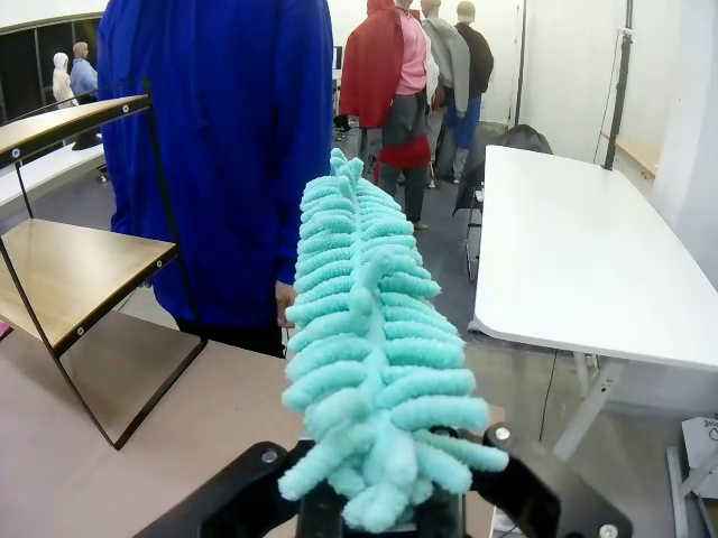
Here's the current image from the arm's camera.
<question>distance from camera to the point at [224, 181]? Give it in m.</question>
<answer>0.614 m</answer>
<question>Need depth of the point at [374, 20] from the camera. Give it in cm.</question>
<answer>194.0 cm</answer>
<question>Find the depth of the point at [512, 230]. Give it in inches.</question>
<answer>32.8 in</answer>
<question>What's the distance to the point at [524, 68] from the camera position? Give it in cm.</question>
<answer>297.9 cm</answer>
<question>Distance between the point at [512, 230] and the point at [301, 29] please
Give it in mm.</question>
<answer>589 mm</answer>
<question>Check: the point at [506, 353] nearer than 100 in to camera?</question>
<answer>yes</answer>
